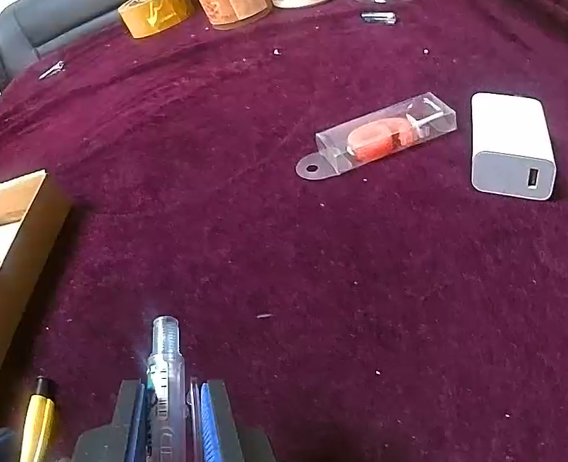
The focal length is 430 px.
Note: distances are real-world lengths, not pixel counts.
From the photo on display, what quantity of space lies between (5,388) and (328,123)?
26.5 centimetres

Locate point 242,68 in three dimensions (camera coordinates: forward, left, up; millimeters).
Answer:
(384, 32, 150)

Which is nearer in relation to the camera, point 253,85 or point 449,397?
point 449,397

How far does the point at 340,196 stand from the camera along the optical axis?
24.0 centimetres

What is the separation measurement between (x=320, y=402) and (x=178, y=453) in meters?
0.08

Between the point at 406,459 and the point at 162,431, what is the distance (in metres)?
0.09

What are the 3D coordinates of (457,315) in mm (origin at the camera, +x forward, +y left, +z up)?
(175, -76, -33)

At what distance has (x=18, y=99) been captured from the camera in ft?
1.87

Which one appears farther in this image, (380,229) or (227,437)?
(380,229)

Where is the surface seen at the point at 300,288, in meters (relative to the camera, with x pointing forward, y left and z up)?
(0.204, -0.008, -0.027)

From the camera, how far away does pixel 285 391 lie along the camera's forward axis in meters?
0.17

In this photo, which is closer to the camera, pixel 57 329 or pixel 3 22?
pixel 57 329

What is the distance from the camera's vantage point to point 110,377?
192 mm

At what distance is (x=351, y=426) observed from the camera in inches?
6.05

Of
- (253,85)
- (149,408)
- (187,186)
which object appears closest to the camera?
(149,408)

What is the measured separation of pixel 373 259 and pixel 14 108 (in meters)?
0.58

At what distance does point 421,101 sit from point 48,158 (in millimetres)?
341

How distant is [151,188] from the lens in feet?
0.96

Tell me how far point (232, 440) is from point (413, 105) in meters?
0.23

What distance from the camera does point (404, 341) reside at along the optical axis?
0.17 metres

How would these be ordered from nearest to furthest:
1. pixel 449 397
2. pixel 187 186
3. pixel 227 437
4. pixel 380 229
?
1. pixel 227 437
2. pixel 449 397
3. pixel 380 229
4. pixel 187 186

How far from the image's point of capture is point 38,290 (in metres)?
0.25

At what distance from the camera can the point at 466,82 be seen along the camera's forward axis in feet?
0.94
